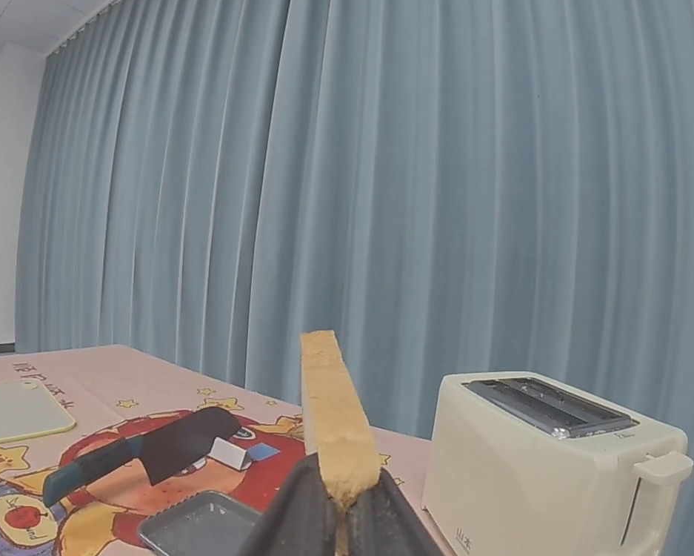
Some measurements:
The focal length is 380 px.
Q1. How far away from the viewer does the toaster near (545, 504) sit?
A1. 0.224 meters

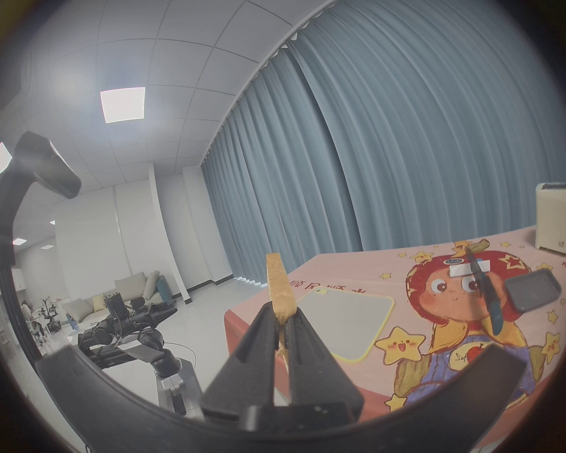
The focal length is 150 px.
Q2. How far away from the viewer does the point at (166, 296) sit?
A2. 2.180 meters

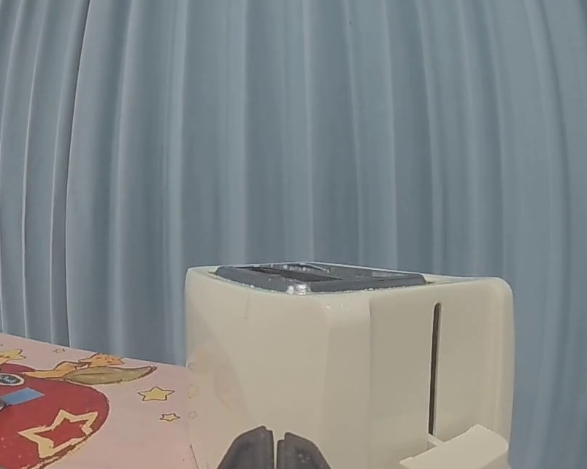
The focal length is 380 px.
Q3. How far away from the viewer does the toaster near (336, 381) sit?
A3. 0.123 meters

